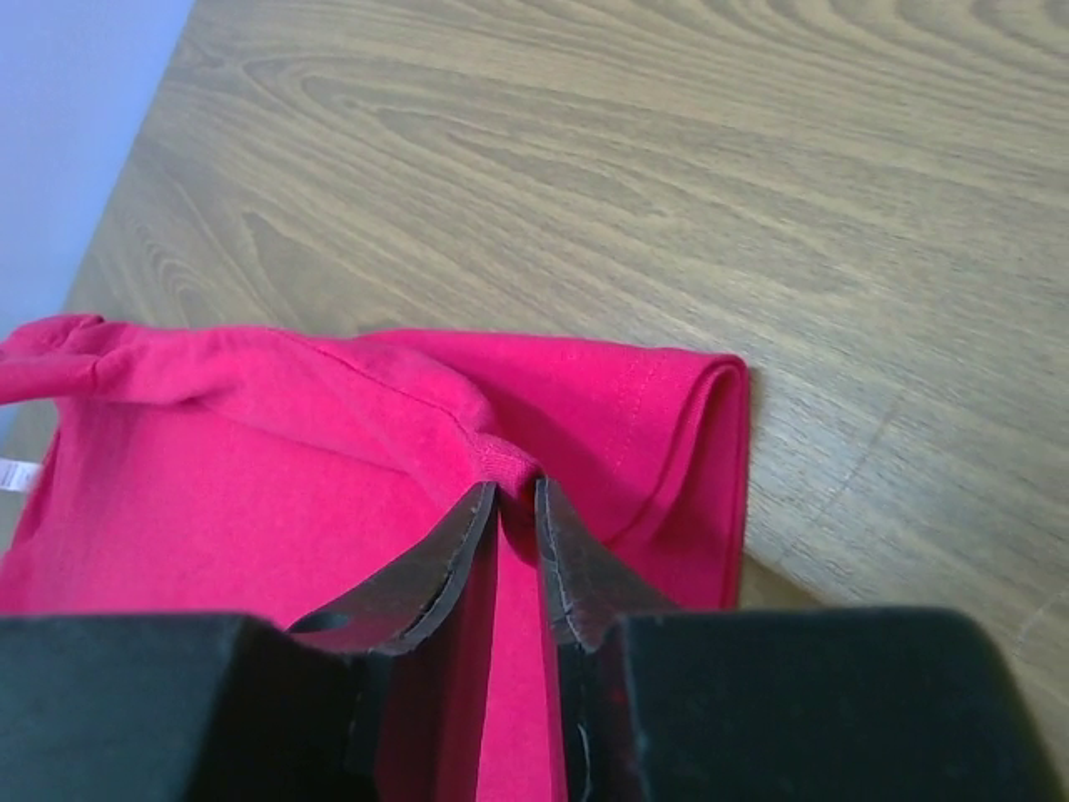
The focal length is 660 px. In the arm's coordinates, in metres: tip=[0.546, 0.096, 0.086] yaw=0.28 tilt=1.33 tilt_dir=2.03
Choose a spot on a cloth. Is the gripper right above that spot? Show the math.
Cloth: pixel (236, 468)
Going straight down, the gripper lands at: (625, 527)
Offset right in the image ≈ -0.237 m
Offset up in the image ≈ 0.066 m
Image right, in the arm's axes = (cos(yaw), sin(yaw)) = (cos(0.28), sin(0.28)) = (0.961, 0.276)
Image up, in the arm's axes = (-sin(yaw), cos(yaw)) = (-0.276, 0.961)
Move = offset right × image right + offset up × image up = -0.237 × (0.961, 0.276) + 0.066 × (-0.276, 0.961) = (-0.246, -0.002) m
Goal = tip + move = (0.546, 0.096) + (-0.246, -0.002) = (0.300, 0.094) m
Distance to move = √((-0.246)² + (-0.002)²) = 0.246 m
Lined up (within 0.02 m)? 0.246 ≥ 0.02, so no
